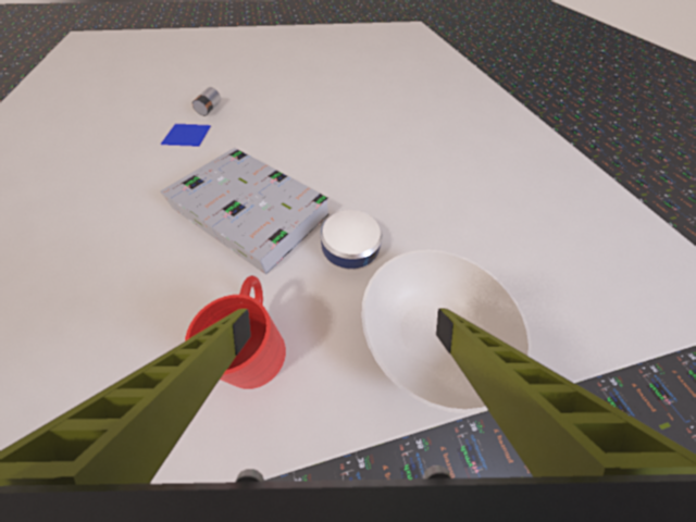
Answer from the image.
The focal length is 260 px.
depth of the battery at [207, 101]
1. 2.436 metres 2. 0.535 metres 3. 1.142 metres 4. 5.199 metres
2. 0.535 metres

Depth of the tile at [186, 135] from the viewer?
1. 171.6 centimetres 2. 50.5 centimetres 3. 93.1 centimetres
2. 50.5 centimetres

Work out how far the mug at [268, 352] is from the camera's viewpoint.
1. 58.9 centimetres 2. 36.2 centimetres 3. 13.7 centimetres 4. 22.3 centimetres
4. 22.3 centimetres

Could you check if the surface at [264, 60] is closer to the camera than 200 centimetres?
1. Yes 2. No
1. Yes

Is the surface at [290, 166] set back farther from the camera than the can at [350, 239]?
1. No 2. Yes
2. Yes

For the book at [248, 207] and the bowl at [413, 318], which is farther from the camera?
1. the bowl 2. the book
2. the book

